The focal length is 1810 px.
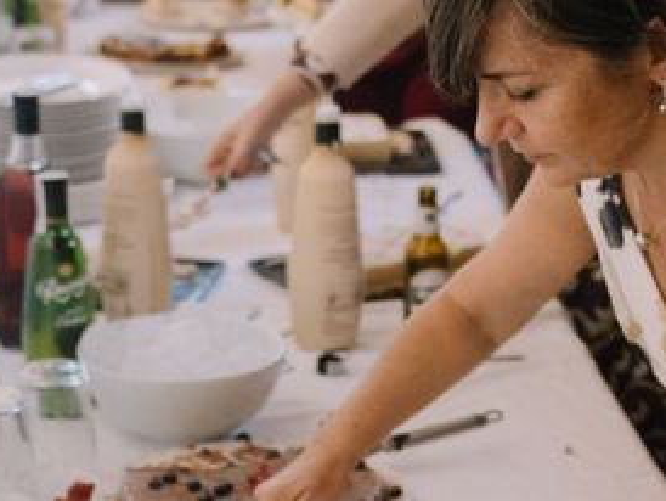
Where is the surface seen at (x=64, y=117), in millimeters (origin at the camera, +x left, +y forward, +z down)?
(422, 2838, -208)

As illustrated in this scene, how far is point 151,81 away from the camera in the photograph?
358 cm

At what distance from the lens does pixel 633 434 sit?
6.61ft

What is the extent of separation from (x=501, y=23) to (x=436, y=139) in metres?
1.67

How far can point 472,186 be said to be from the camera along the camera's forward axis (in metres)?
2.90

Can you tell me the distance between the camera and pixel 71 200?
2.72 metres

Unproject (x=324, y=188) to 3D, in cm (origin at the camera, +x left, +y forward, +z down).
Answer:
(1, 225, -8)

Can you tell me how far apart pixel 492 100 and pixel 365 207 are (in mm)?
1226

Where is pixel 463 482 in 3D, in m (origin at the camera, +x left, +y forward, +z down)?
(-0.14, 1.91, 0.24)

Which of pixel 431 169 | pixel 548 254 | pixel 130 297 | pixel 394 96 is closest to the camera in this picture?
pixel 548 254

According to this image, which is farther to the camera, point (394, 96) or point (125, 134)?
point (394, 96)

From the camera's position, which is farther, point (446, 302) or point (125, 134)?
point (125, 134)

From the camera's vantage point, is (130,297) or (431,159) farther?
(431,159)

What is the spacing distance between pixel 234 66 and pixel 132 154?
1.48m

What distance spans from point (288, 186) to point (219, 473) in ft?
3.10

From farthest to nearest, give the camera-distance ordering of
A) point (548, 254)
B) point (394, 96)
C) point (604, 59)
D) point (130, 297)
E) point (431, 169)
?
point (394, 96) > point (431, 169) > point (130, 297) > point (548, 254) > point (604, 59)

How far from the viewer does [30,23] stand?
155 inches

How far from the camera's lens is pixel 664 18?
1.49 meters

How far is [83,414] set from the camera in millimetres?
1929

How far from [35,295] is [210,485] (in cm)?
44

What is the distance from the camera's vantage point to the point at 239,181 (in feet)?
9.82

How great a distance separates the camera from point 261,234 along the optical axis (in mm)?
2720

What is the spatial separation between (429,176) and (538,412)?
94 centimetres
